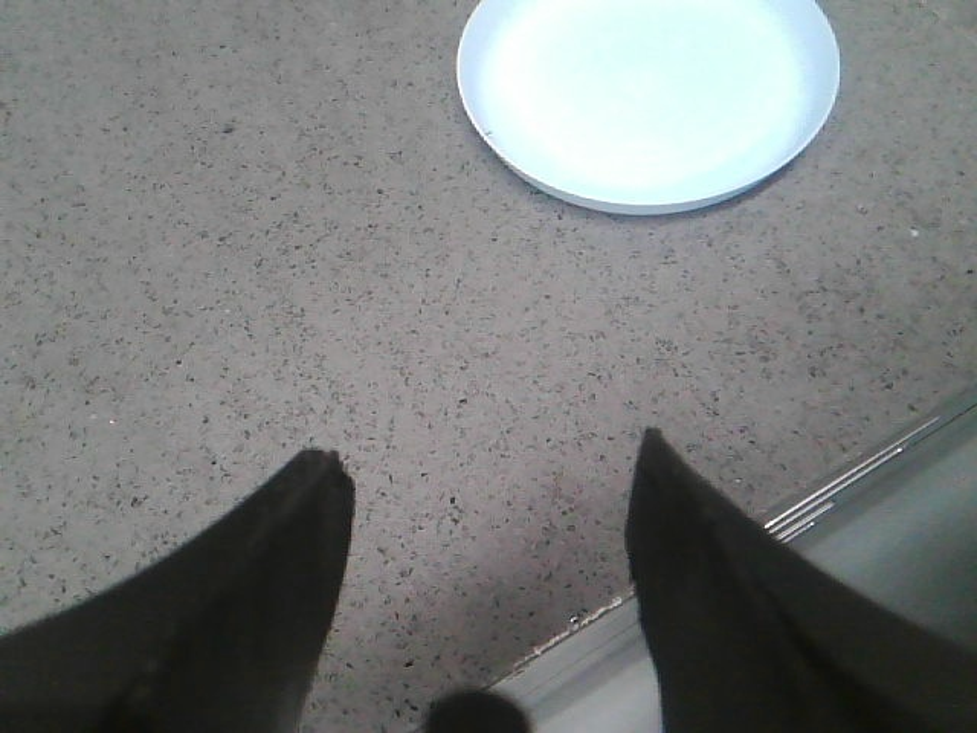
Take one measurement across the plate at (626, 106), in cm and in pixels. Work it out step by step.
True size: about 17.1 cm
Edges: (464, 106), (831, 106)
Apparent size = 831 - 464 = 367 px
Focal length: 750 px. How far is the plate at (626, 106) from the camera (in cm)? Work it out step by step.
Depth = focal length * true size / apparent size = 750 * 17.1 / 367 = 34.9 cm
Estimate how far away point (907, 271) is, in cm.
32.2
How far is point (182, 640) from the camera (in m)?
0.070
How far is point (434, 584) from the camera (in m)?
0.277
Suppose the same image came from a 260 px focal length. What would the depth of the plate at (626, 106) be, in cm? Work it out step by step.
Depth = focal length * true size / apparent size = 260 * 17.1 / 367 = 12.1 cm
